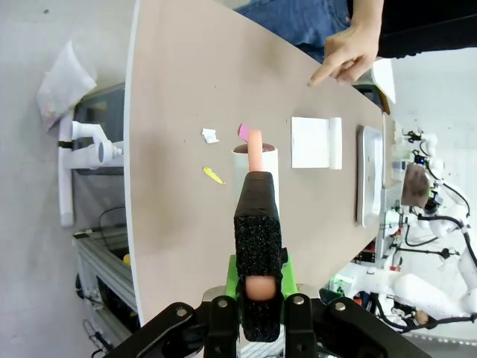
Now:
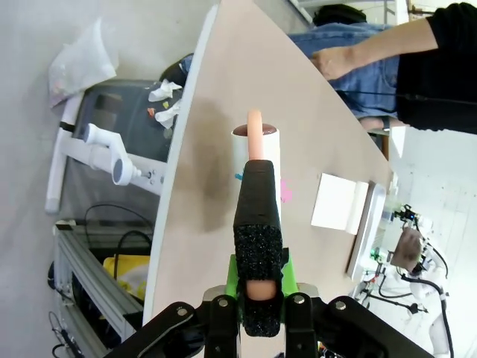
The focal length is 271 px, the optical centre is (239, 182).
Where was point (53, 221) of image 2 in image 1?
[71, 234]
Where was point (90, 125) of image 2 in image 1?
[73, 124]
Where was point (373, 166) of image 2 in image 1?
[358, 111]
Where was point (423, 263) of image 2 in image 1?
[435, 198]
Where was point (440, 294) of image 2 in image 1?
[461, 227]
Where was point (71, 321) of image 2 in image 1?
[105, 324]
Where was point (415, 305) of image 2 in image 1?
[446, 250]
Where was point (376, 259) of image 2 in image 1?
[397, 210]
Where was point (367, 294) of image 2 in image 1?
[397, 249]
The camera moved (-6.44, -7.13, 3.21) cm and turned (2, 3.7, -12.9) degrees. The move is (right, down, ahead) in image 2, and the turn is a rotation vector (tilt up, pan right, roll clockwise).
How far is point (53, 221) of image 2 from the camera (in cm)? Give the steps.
Match in image 1: (71, 234)
Lens distortion: too large to triangulate
Depth ≈ 84.3 cm
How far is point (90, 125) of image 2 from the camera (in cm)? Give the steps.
Match in image 1: (73, 124)
Lens distortion: too large to triangulate
Depth ≈ 36.6 cm
